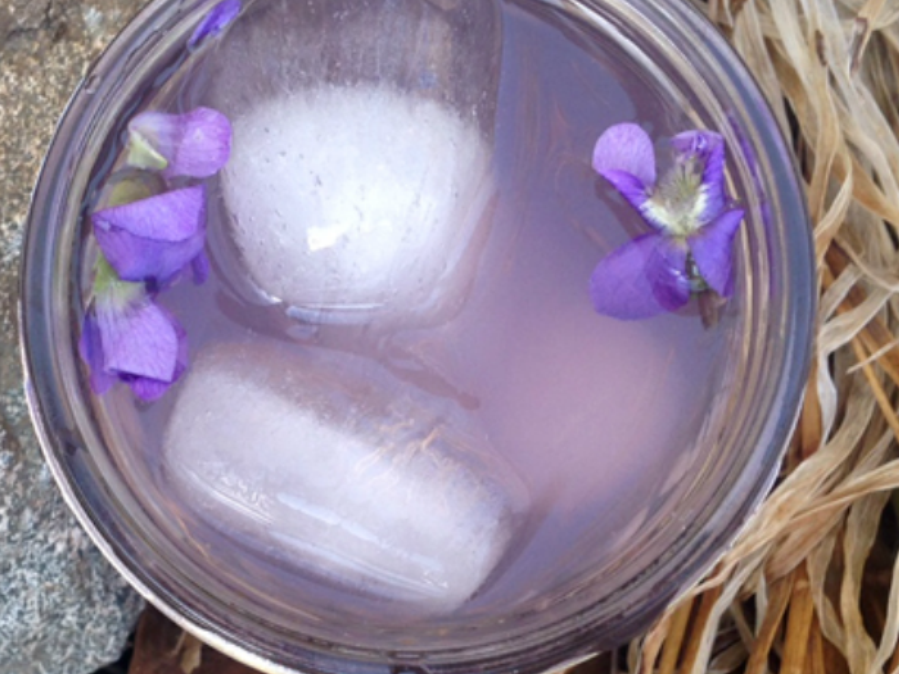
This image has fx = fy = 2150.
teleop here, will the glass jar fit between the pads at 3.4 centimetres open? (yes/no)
no
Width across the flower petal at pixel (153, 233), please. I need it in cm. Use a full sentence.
To fit around the flower petal at pixel (153, 233), the fingers should spread 1.1 centimetres.
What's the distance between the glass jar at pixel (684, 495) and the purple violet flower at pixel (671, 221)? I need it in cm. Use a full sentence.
The distance of the glass jar at pixel (684, 495) from the purple violet flower at pixel (671, 221) is about 3.0 centimetres.
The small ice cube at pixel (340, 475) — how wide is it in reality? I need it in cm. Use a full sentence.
The width across the small ice cube at pixel (340, 475) works out to 2.1 centimetres.
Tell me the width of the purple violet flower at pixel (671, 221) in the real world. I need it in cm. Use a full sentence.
For the purple violet flower at pixel (671, 221), the width is 1.6 centimetres.
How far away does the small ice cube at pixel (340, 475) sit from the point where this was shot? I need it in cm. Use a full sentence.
The small ice cube at pixel (340, 475) appears at a camera distance of 22.7 centimetres.
